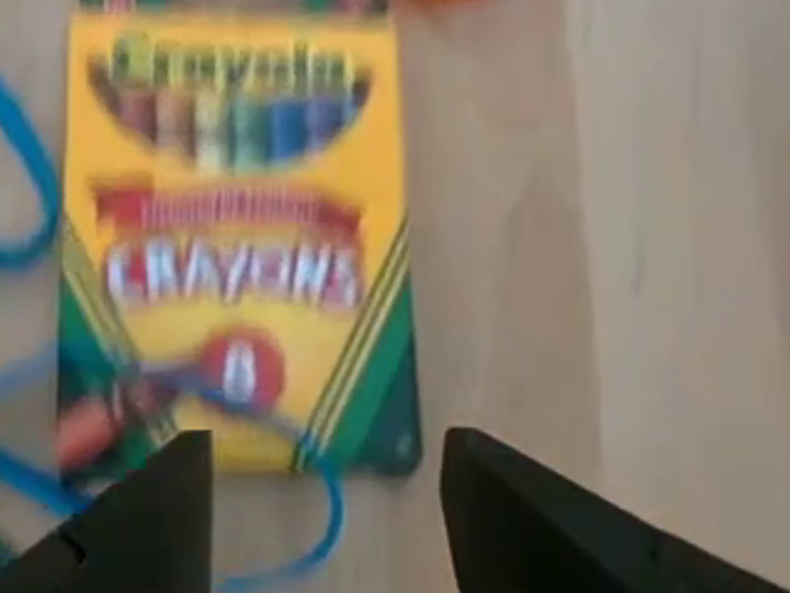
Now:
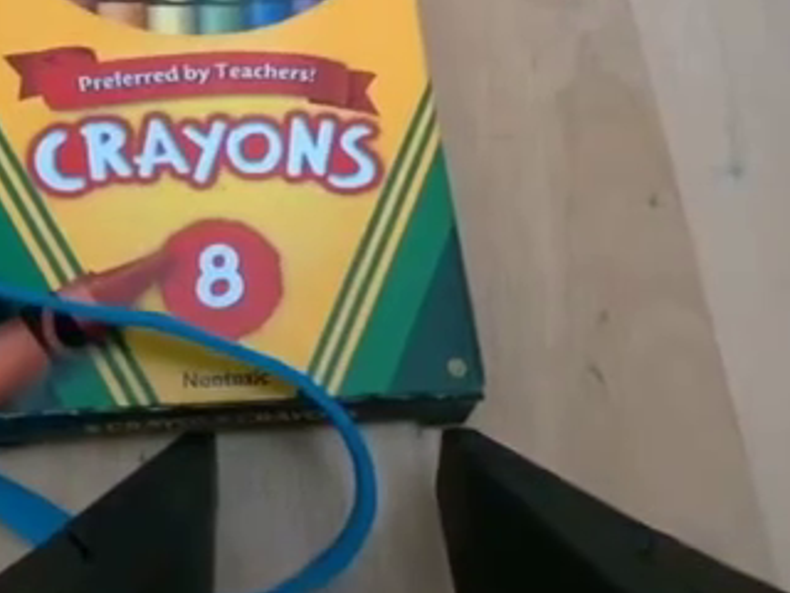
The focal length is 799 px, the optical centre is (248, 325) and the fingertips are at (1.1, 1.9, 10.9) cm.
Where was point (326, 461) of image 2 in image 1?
[308, 500]
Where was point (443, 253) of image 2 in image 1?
[402, 358]
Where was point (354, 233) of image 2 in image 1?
[338, 341]
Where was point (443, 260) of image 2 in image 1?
[401, 363]
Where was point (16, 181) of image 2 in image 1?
[92, 287]
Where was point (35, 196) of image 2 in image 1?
[107, 299]
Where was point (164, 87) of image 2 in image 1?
[205, 214]
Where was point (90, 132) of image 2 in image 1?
[149, 249]
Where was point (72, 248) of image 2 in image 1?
[134, 343]
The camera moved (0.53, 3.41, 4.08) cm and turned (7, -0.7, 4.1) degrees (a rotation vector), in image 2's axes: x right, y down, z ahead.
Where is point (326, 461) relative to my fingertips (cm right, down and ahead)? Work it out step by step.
Match in image 1: (308, 500)
Lens distortion: small
Corrected for the turn = (308, 500) rotated by (-7, 0.7, -4.1) degrees = (336, 600)
Shift in y = 600 - 461 = 139 px
Pixels from centre = 600 - 325 = 275 px
Depth = (focal length * move down - pixels from centre * move ahead) / shift = (799 * 3.41 - 275 * 4.08) / 139 = (2724.59 - 1122) / 139 = 1602.59 / 139 = 11.5 cm
Right of the camera = (x - centre x) * depth / focal length = (326 - 248) * 11.5 / 799 = 1.1 cm
Down from the camera = (y - centre y) * depth / focal length = (461 - 325) * 11.5 / 799 = 2.0 cm
Offset = (right, down, depth) - fingertips = (1.1, 2.0, 11.5) - (1.1, 1.9, 10.9) = (0.0, 0.1, 0.6) cm
Would closing now pinch that exact spot? maybe
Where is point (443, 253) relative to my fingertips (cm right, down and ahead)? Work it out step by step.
Match in image 1: (402, 358)
Lens distortion: small
Corrected for the turn = (402, 358) rotated by (-7, 0.7, -4.1) degrees = (420, 445)
Shift in y = 445 - 253 = 192 px
Pixels from centre = 445 - 325 = 120 px
Depth = (focal length * move down - pixels from centre * move ahead) / shift = (799 * 3.41 - 120 * 4.08) / 192 = (2724.59 - 489.6) / 192 = 2234.99 / 192 = 11.6 cm
Right of the camera = (x - centre x) * depth / focal length = (443 - 248) * 11.6 / 799 = 2.8 cm
Down from the camera = (y - centre y) * depth / focal length = (253 - 325) * 11.6 / 799 = -1.0 cm
Offset = (right, down, depth) - fingertips = (2.8, -1.0, 11.6) - (1.1, 1.9, 10.9) = (1.7, -2.9, 0.7) cm
Would closing now pinch that exact spot? no
